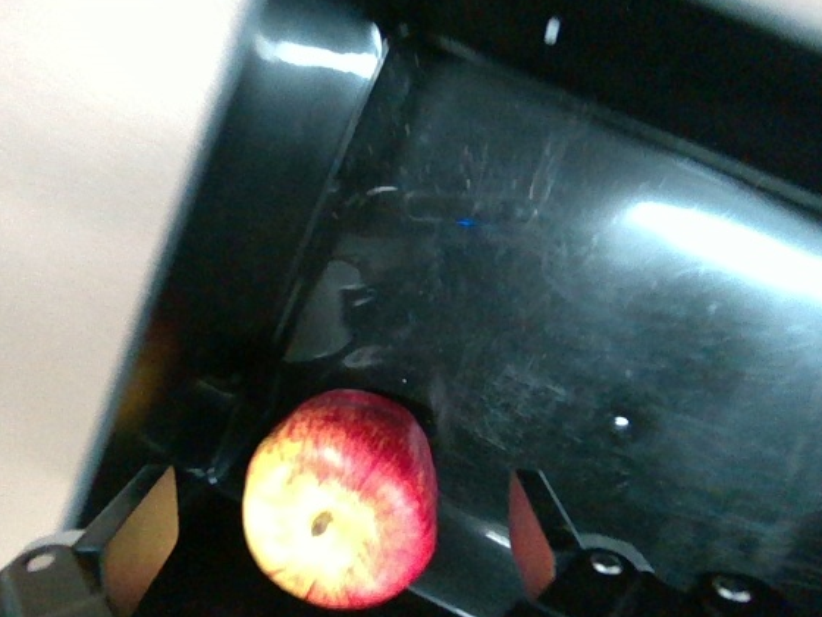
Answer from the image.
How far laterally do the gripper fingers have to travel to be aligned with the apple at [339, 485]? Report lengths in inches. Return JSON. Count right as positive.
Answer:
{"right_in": -0.1}
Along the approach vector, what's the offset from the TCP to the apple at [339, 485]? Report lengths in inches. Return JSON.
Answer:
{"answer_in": 0.8}
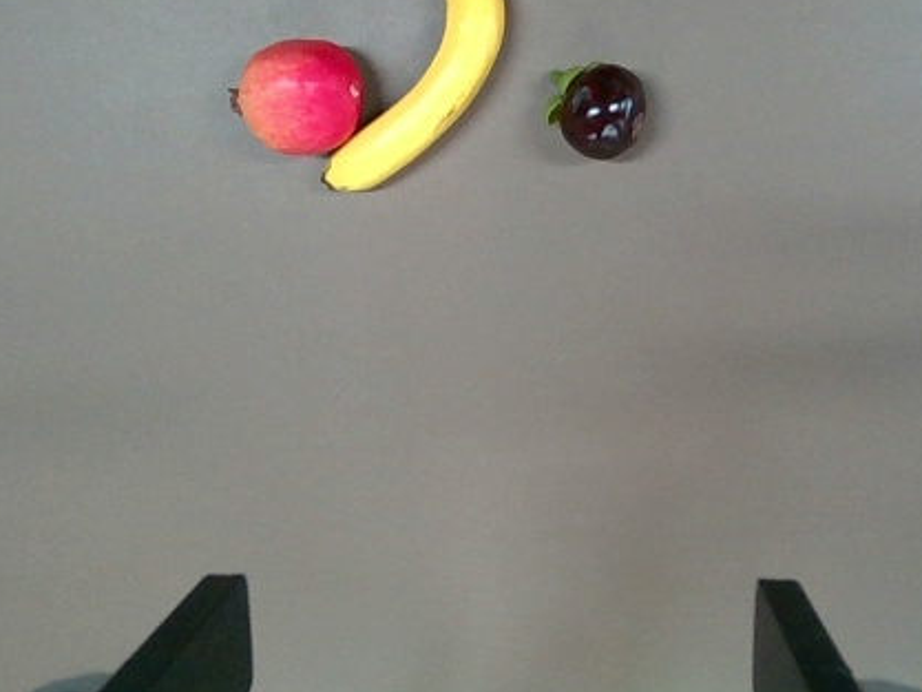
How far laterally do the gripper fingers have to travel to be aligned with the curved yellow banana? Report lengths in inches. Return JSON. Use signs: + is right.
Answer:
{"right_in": -3.6}
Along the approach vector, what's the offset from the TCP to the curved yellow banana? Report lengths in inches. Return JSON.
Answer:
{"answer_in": 16.4}
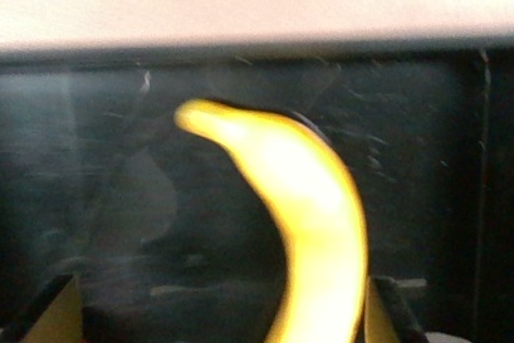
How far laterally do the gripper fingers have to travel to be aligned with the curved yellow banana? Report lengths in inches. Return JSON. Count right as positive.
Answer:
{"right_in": 1.3}
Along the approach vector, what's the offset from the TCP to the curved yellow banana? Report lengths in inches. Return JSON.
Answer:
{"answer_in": 2.3}
